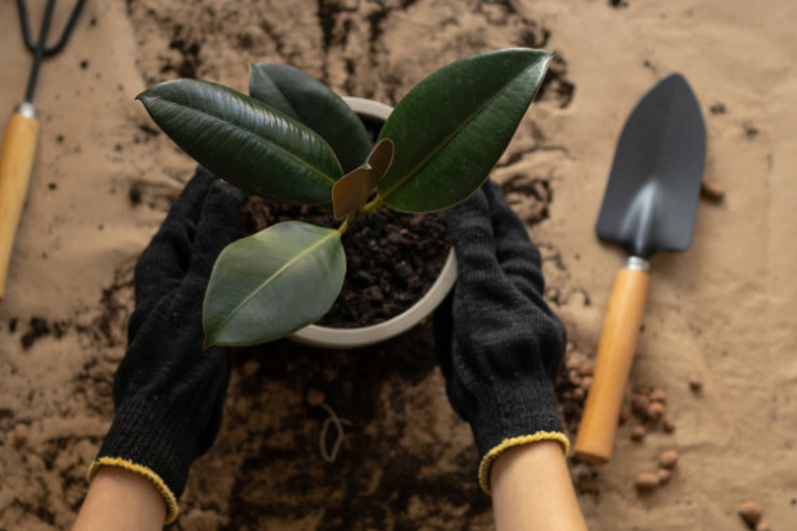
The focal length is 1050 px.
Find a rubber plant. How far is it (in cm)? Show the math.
Pixel: (333, 172)
Edge pixels: (213, 268), (549, 60)
Size in the image = sqrt((549 - 213)^2 + (268 - 60)^2) = 395 px
True size: about 18.1 cm
Depth = focal length * true size / size in the image = 1050 * 18.1 / 395 = 48.1 cm
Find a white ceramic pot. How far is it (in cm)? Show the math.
Pixel: (396, 320)
Edge pixels: (375, 342), (391, 107)
Size in the image = sqrt((391 - 375)^2 + (342 - 107)^2) = 236 px
True size: about 12.9 cm
Depth = focal length * true size / size in the image = 1050 * 12.9 / 236 = 57.4 cm
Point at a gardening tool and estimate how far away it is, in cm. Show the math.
Pixel: (641, 231)
Edge pixels: (591, 460), (679, 76)
Size in the image = sqrt((679 - 591)^2 + (460 - 76)^2) = 394 px
True size: about 26.0 cm
Depth = focal length * true size / size in the image = 1050 * 26.0 / 394 = 69.3 cm
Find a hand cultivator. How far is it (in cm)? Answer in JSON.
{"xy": [17, 144], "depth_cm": 68.5}
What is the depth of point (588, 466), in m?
0.68
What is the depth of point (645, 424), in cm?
68.4
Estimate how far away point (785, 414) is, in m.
0.68
